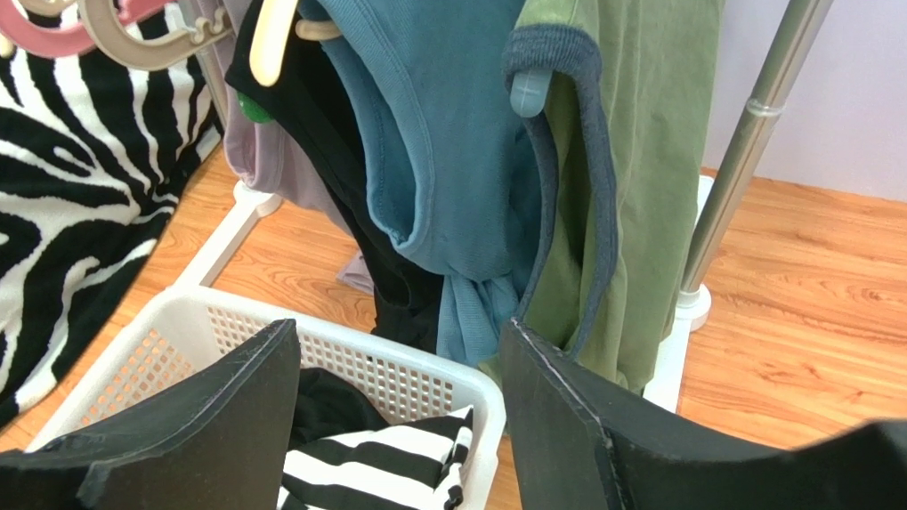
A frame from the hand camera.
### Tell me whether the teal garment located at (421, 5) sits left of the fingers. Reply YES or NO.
NO

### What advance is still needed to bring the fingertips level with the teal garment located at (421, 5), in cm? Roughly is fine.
22

